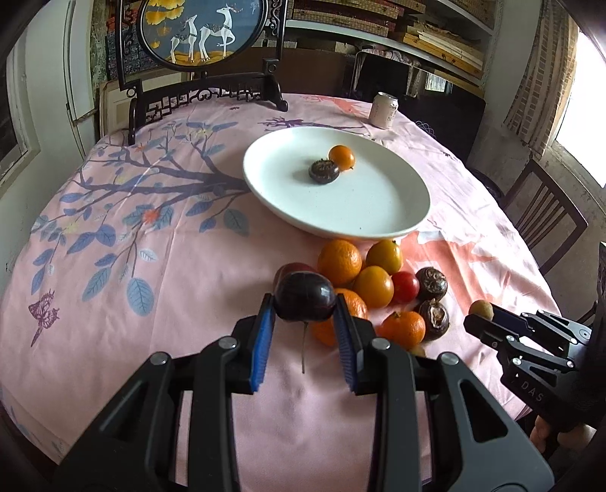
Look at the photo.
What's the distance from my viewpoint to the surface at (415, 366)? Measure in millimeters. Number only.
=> 65
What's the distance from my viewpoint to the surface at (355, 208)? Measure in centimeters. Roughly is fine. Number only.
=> 28
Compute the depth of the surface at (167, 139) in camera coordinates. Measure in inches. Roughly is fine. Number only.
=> 15
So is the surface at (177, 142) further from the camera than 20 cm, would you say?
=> yes
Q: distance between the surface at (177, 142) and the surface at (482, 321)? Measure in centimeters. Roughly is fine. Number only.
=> 51
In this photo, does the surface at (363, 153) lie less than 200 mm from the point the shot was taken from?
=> no
